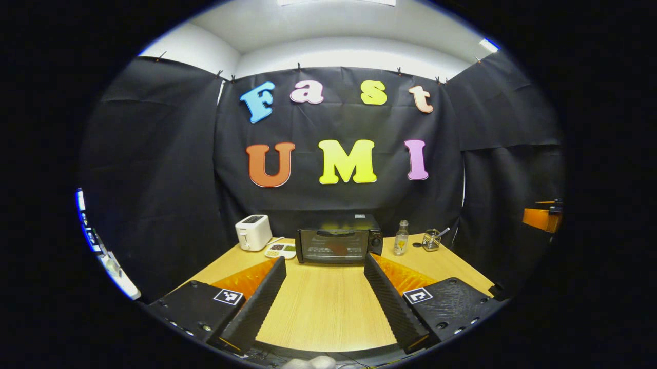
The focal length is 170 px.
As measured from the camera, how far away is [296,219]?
2.995ft

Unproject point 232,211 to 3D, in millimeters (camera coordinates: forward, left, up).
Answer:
(929, 617, -174)

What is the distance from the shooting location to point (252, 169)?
894 mm

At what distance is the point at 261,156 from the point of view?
35.34 inches

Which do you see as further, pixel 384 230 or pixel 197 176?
pixel 384 230

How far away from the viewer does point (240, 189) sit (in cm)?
89.4

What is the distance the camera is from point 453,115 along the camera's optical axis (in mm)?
769

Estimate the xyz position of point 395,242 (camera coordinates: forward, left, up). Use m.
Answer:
(0.625, -0.295, -0.265)

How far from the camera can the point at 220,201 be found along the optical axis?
88.2 cm

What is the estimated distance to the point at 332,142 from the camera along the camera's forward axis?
0.92 m

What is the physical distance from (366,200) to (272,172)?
1.872 feet

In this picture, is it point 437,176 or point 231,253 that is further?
point 437,176

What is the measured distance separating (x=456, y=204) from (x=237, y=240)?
59.93 inches

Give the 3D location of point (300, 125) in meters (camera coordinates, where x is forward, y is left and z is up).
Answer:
(0.901, 0.159, 0.423)

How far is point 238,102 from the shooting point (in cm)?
86.4

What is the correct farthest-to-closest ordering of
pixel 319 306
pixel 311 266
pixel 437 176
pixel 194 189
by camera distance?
1. pixel 437 176
2. pixel 194 189
3. pixel 311 266
4. pixel 319 306

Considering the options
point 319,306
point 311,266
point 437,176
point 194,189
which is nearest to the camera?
point 319,306

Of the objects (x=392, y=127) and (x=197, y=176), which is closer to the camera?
(x=197, y=176)

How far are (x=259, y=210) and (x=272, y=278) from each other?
2.912 feet

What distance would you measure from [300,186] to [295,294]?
644 mm

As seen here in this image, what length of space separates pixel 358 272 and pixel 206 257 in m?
0.87

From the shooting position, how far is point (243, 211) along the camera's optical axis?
92.0 centimetres

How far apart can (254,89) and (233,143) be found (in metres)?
0.46
